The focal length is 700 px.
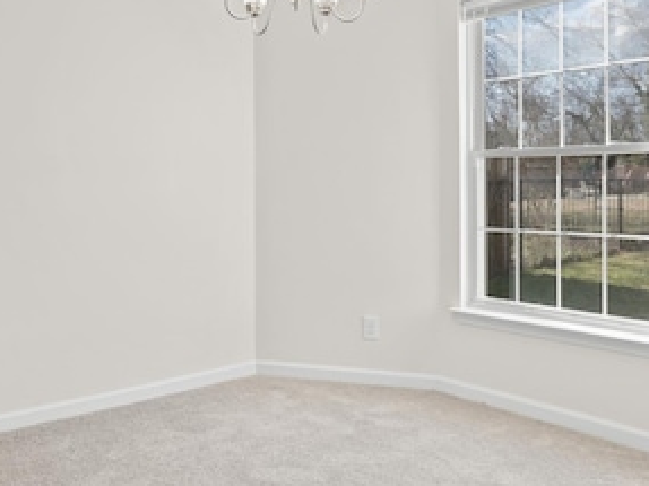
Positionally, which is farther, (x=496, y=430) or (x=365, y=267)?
(x=365, y=267)

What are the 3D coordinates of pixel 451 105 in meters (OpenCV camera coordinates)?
(0.66, -0.75, 3.86)

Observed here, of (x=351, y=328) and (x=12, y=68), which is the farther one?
(x=351, y=328)

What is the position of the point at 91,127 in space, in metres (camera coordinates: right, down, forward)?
(-1.18, -0.58, 3.36)

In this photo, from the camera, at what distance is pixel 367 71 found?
3.96m

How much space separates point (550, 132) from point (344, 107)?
1080 mm

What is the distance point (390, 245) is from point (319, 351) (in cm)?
75

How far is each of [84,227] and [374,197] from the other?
1608 mm

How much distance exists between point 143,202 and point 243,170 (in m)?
0.72

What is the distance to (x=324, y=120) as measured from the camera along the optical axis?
13.2ft

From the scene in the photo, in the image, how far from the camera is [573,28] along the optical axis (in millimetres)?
3517

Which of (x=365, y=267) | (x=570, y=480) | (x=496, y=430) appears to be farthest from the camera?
(x=365, y=267)

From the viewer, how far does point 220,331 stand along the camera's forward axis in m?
4.06

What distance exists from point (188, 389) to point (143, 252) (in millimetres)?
818

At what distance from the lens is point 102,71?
3.39m

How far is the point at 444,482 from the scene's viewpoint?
2.84m

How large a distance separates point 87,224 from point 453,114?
2021 mm

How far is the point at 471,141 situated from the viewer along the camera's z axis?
3.88 m

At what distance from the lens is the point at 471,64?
385 centimetres

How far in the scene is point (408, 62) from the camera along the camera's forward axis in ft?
12.8

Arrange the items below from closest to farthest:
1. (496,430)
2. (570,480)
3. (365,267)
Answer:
(570,480)
(496,430)
(365,267)

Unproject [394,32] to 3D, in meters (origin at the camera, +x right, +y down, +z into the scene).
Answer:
(0.38, -1.18, 3.91)
